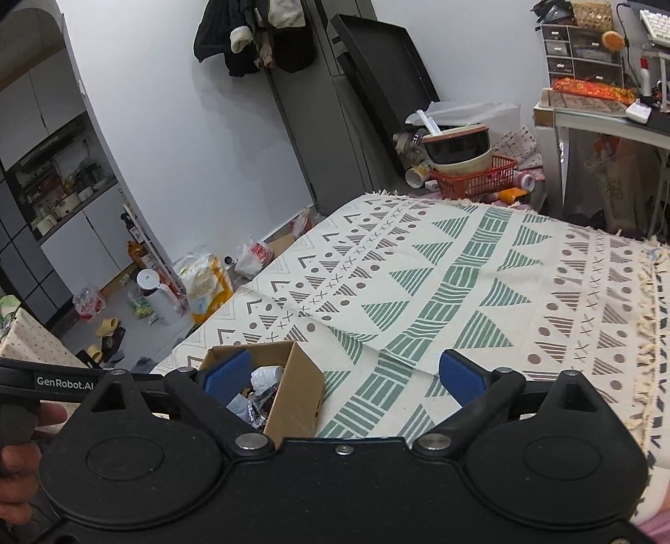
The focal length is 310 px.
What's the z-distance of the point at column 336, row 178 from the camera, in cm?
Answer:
163.5
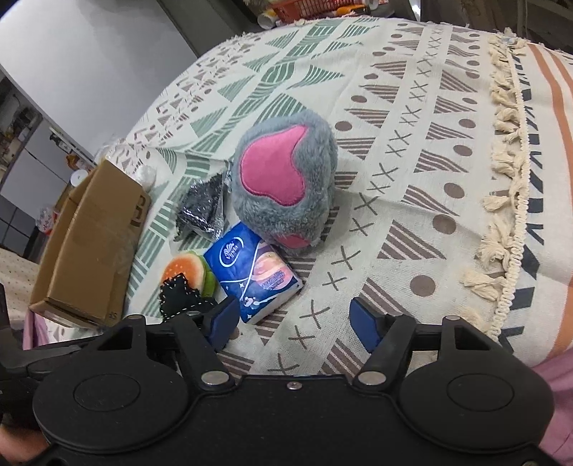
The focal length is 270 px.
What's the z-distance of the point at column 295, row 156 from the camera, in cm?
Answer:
15.8
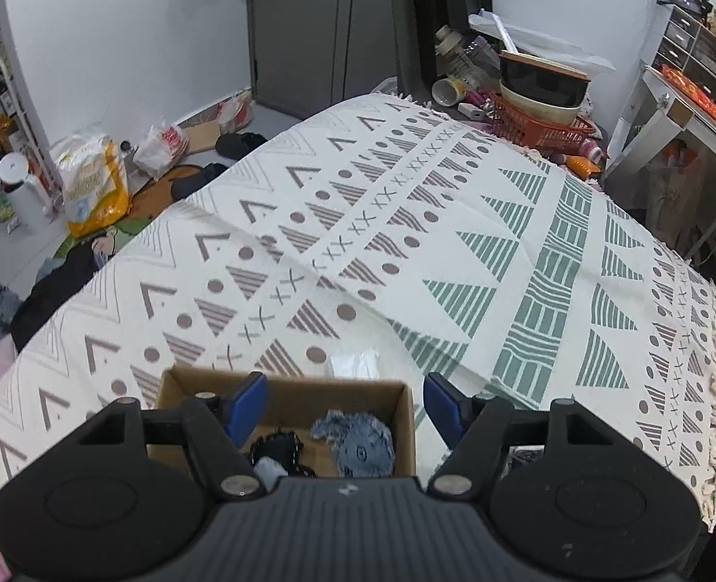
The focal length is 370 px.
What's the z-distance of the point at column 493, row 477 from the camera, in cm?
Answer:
6.4
